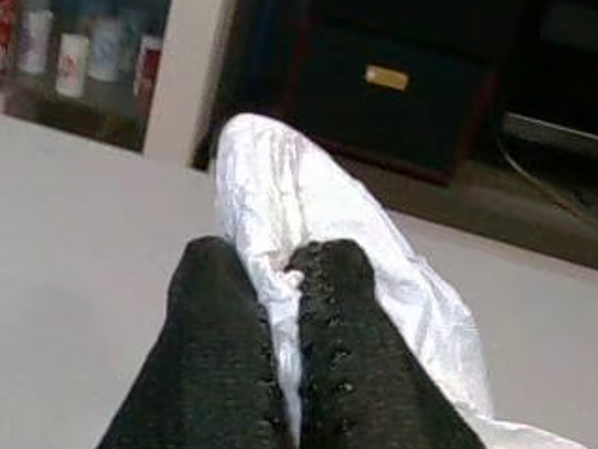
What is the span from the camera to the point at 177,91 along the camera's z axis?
0.915 m

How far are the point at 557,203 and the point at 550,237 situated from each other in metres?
0.085

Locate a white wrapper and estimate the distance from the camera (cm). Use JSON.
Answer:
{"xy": [397, 277], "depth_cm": 11.2}

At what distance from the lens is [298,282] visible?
0.085m

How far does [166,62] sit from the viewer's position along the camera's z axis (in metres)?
0.902

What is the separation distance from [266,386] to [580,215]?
0.982 meters

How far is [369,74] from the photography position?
36.04 inches

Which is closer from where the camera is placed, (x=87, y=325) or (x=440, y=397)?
(x=440, y=397)

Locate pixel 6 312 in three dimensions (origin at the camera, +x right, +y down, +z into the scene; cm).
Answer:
(-12.6, 3.9, 31.7)

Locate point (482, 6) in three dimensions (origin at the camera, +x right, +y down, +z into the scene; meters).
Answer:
(0.203, -0.244, 0.874)

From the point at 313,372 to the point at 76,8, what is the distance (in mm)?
963

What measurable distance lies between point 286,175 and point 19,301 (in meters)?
0.248

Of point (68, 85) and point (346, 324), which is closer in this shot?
point (346, 324)

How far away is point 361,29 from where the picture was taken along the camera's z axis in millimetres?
898

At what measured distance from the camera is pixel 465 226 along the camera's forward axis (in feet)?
3.039

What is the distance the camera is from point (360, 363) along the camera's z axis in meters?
0.069

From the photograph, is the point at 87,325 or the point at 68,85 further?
the point at 68,85

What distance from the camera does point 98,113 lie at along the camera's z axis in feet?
3.233
